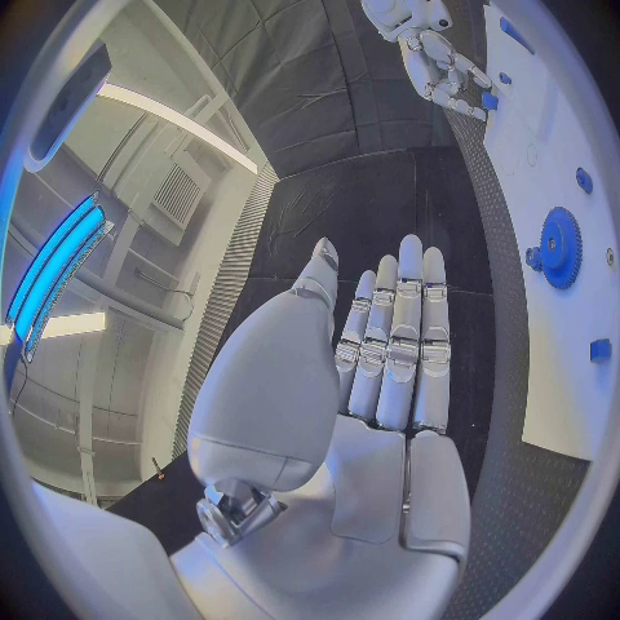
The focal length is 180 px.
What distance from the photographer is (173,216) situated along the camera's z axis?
1.482 m

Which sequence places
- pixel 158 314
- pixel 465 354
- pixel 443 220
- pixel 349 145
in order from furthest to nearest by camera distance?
pixel 158 314 > pixel 349 145 > pixel 443 220 > pixel 465 354

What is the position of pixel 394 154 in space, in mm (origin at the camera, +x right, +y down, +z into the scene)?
(553, -858, 924)

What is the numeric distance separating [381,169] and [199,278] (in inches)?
65.62

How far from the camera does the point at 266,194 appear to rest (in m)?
1.408

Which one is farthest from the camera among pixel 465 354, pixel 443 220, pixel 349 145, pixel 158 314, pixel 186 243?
pixel 186 243

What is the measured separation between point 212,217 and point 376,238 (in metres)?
1.865

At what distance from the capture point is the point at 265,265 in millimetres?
1093

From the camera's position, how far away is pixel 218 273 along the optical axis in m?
1.350

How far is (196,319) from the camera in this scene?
128.8 cm

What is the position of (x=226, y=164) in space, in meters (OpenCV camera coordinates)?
(-1.259, -1.735, 2.034)

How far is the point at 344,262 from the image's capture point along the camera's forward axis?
83.2 cm

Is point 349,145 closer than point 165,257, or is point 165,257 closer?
point 349,145

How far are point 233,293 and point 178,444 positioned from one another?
3.482 feet

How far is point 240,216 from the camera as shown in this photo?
58.33 inches

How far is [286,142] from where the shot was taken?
41.69 inches

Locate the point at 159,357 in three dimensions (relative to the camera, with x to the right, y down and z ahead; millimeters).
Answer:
(-1567, 365, 1363)

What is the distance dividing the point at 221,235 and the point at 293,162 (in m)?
0.889

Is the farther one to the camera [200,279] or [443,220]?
[200,279]

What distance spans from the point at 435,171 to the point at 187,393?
6.834ft

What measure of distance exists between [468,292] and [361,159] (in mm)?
969

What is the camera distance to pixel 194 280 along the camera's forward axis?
58.07 inches
